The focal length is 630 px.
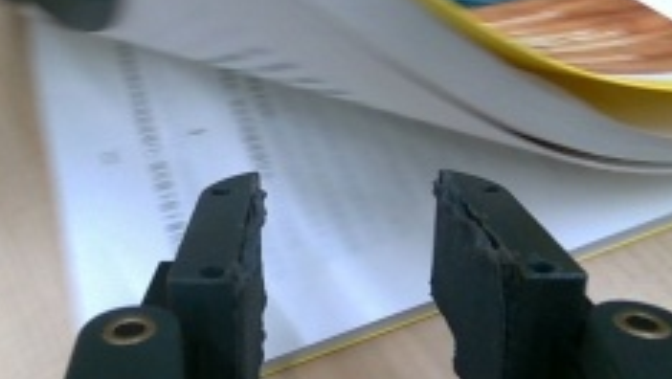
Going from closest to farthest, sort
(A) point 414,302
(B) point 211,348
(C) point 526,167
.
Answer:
(B) point 211,348, (A) point 414,302, (C) point 526,167

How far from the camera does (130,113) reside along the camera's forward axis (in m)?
0.180

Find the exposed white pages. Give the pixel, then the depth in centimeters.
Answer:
(294, 190), 17.1 centimeters

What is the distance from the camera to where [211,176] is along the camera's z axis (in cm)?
17.1

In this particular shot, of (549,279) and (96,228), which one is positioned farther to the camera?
(96,228)

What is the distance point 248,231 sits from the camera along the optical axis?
0.287 ft

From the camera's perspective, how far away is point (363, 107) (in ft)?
0.608

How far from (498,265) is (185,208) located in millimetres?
108

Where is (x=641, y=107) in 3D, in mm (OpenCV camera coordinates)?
(76, -21, 161)

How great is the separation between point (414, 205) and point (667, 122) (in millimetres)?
68

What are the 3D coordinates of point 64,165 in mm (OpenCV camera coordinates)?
(-76, -7, 171)

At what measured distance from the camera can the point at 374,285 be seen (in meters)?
0.159

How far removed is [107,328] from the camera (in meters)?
0.067

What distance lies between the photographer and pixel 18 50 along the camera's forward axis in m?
0.190

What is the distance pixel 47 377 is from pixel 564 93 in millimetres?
140

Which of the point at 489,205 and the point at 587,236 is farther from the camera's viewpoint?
the point at 587,236

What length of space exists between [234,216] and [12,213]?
103mm

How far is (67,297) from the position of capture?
6.02 inches
